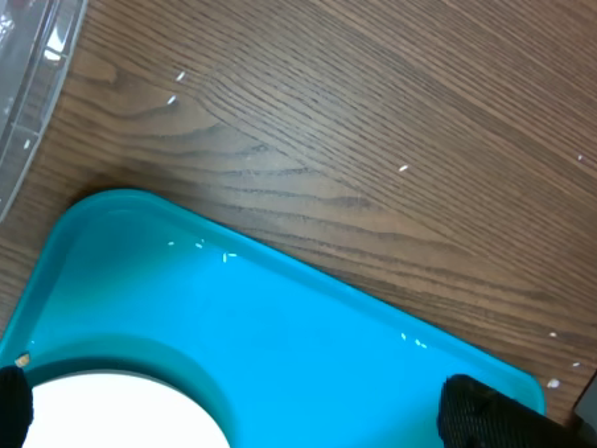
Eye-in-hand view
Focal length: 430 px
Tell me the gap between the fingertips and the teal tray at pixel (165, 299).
19.8 cm
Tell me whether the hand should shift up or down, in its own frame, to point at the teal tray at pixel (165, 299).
down
